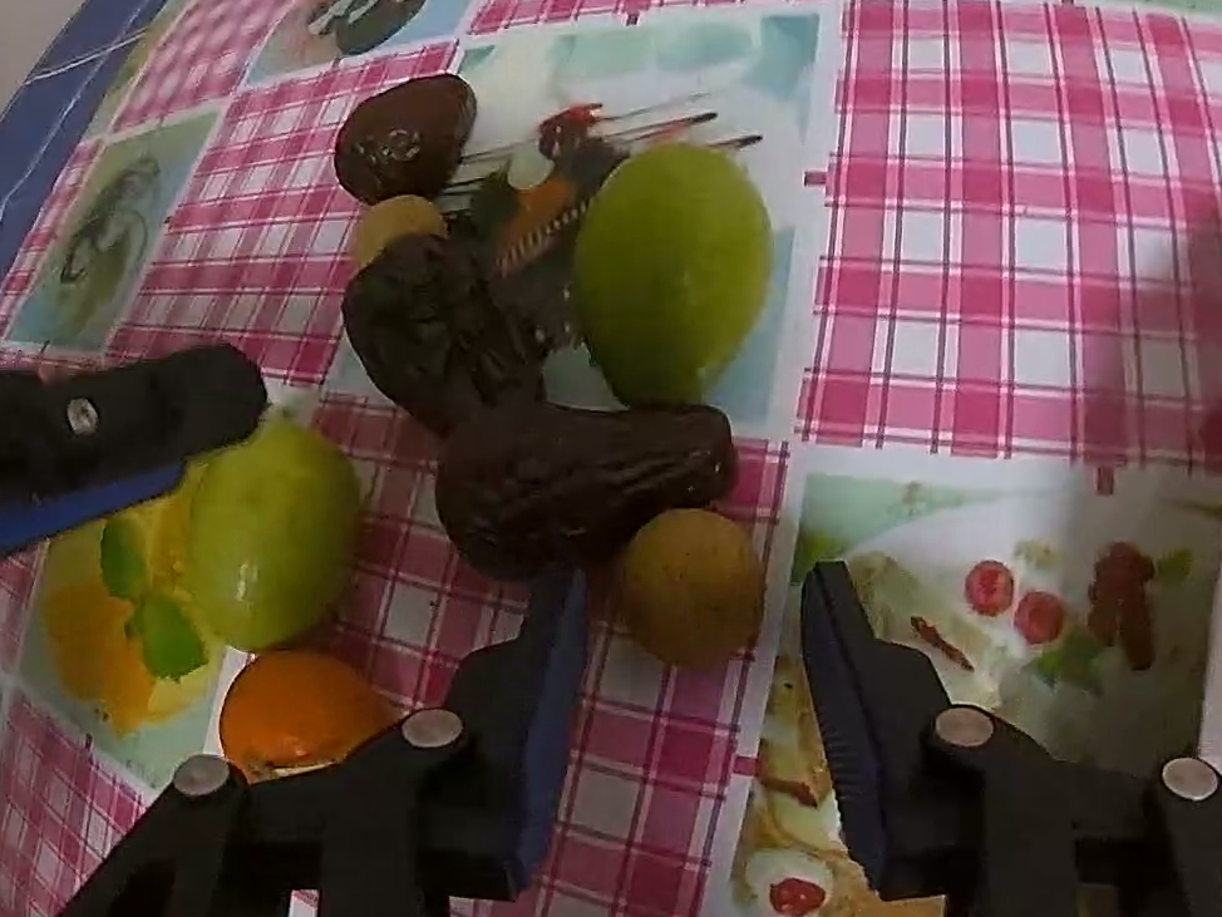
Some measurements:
Pulling a string tight with the small yellowish fruit near (x=691, y=583) as the anchor and the orange near (x=294, y=709) as the far end, which way does it stretch in the image, right or left?
A) right
B) left
B
Switching this landscape shot to portrait by rotating it 90 degrees to the left, is the orange near (x=294, y=709) above or below the small yellowish fruit near (x=691, y=583)?
A) below
B) above
A
